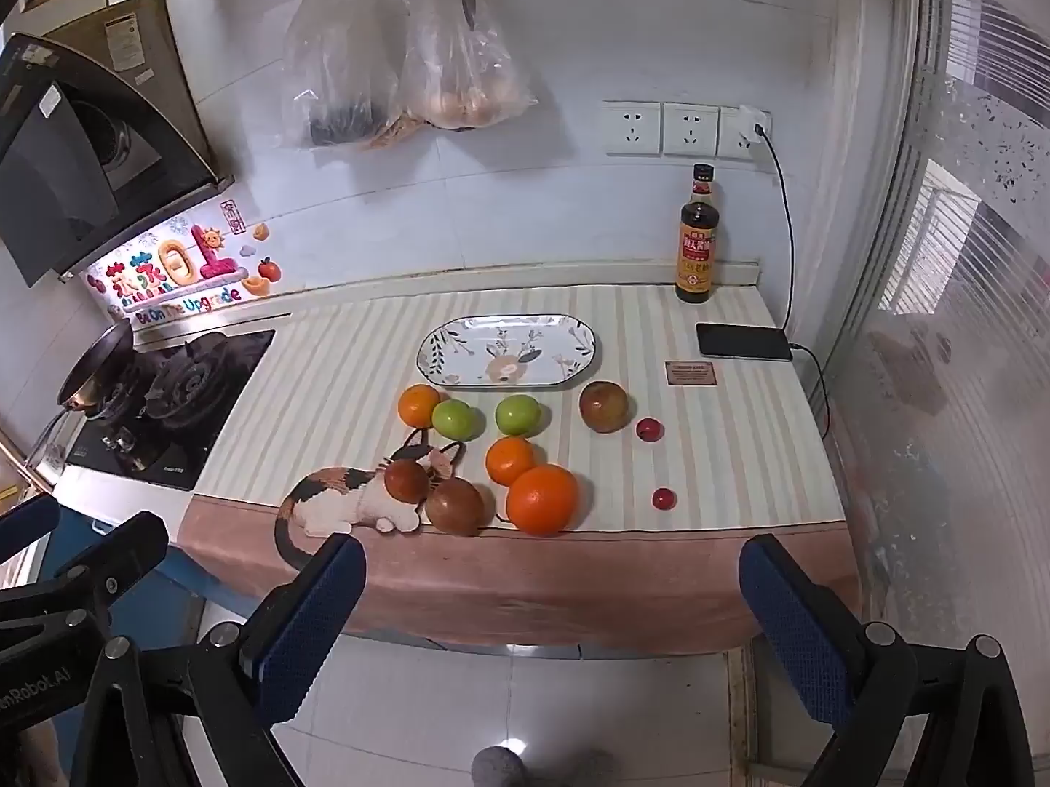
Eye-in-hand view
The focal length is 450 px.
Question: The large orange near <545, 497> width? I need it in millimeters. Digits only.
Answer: 76

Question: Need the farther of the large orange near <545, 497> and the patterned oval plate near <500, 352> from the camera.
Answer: patterned oval plate

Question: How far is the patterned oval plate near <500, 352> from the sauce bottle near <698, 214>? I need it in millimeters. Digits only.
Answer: 390

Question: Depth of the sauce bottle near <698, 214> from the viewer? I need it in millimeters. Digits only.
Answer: 642

